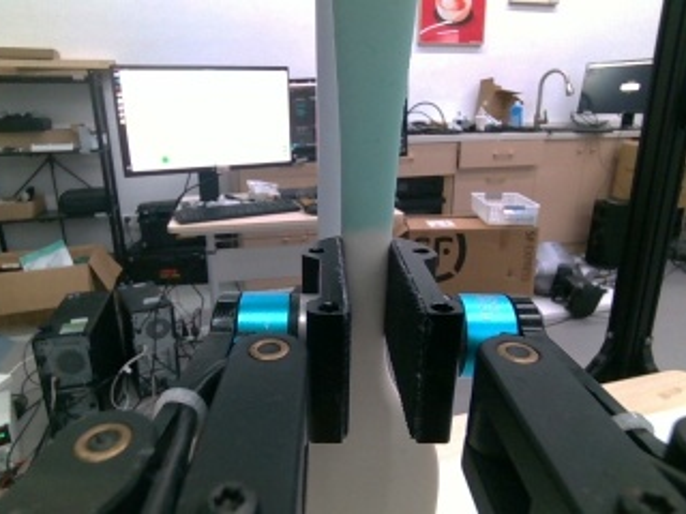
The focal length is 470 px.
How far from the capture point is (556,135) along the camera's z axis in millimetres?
2985

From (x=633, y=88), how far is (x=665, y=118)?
101.48 inches

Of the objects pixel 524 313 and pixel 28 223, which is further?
pixel 28 223

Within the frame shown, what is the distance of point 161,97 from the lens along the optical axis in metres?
1.548

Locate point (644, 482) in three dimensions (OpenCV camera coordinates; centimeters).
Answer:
(3.1, 2.3, 4.9)

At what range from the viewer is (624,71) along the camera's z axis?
3.273 metres

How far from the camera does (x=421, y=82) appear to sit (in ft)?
10.373

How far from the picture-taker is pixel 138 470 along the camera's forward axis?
5.0 centimetres

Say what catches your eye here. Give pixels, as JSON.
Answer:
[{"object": "mint-green strip", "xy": [369, 118]}]

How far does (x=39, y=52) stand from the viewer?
96.85 inches

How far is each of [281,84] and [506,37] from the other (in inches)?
85.39

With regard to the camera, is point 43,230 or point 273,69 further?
point 43,230

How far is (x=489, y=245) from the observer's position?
1.879 m

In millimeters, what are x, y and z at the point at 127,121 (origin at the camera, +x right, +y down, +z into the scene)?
(-722, -456, 1519)

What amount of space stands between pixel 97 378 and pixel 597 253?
285.7 centimetres

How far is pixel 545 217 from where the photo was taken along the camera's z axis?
10.181 feet

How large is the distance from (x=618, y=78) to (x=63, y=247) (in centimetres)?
373.0
